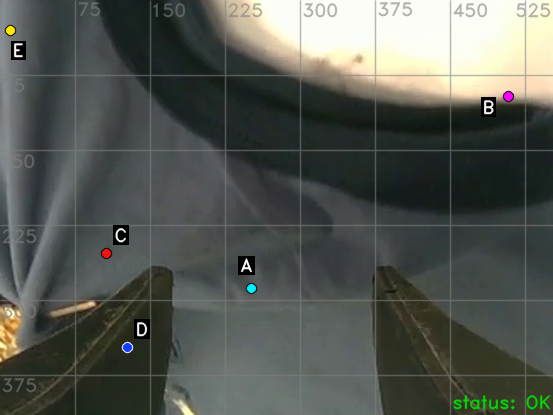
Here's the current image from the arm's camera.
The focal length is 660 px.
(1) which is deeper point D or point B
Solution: point B
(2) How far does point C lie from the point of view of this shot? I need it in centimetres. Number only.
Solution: 20.6
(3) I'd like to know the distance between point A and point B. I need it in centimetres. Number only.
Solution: 9.3
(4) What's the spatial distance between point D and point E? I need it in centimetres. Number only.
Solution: 12.3
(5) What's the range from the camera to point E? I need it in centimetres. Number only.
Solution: 19.2
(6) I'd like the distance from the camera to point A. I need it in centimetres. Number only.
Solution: 19.9
